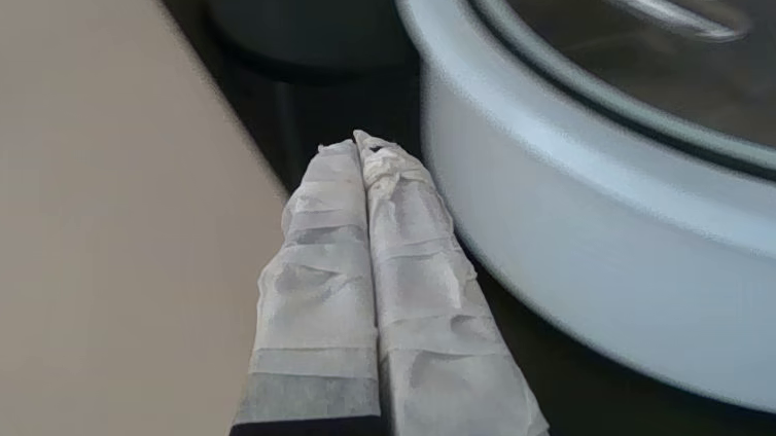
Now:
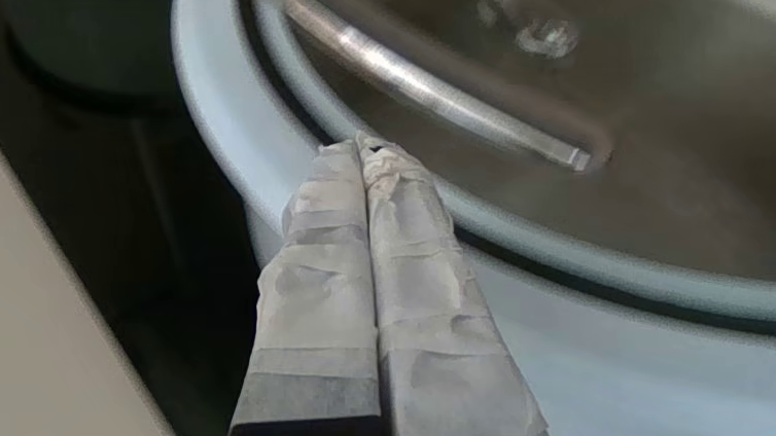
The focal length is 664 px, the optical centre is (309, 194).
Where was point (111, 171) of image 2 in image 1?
[312, 108]
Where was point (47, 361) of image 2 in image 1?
[265, 238]
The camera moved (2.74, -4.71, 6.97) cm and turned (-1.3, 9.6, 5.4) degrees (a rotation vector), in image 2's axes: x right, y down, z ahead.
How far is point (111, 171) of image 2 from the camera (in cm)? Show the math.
Same point in image 1: (312, 108)
Lens distortion: small
Corrected for the turn = (312, 108) rotated by (1.3, -9.6, -5.4) degrees = (191, 97)
Disparity in x = 191 − 111 = 80 px
Pixels from centre = 191 − 309 = -118 px
Depth = (focal length × move right − pixels from centre × move ahead) / disparity = (664 × 2.74 − (-118) × 6.97) / 80 = (1819.36 − (-822.46)) / 80 = 2641.82 / 80 = 33.0 cm
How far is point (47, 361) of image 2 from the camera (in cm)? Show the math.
Same point in image 1: (265, 238)
Lens distortion: small
Corrected for the turn = (265, 238) rotated by (1.3, -9.6, -5.4) degrees = (155, 233)
Disparity in y = 233 − 361 = -128 px
Pixels from centre = 233 − 194 = 39 px
Depth = (focal length × move down − pixels from centre × move ahead) / disparity = (664 × (-4.71) − 39 × 6.97) / (-128) = (-3127.44 − 271.83) / (-128) = -3399.27 / (-128) = 26.6 cm
